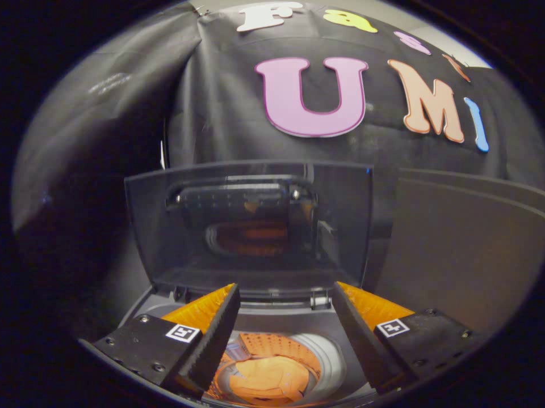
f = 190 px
Input: How far away does the spot at pixel (151,156) sit from the point where this was shot, in cm? Format: JSON
Output: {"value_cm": 36.3}
Input: How far away does the spot at pixel (381,160) sit from the point where this was shot, in cm? Format: JSON
Output: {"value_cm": 42.2}
Input: How far away does the spot at pixel (172,161) sit from the point where this was shot, in cm? Format: JSON
Output: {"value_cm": 41.2}
Input: How far away does the spot at pixel (192,190) sit from the point where this was shot, in cm? Format: JSON
Output: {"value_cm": 21.4}
Input: How far away does the spot at pixel (210,137) sit from the point where this was shot, in cm? Format: JSON
Output: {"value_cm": 44.5}
Input: How far away does the spot at pixel (289,198) sit from the point where this was shot, in cm? Format: JSON
Output: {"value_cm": 21.8}
Input: What's the camera depth reading for the spot at pixel (406,152), in cm? Format: JSON
Output: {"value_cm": 40.1}
Input: The spot at pixel (381,160) is how far from the spot at pixel (192,190), in cm? Format: JSON
Output: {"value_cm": 45.3}
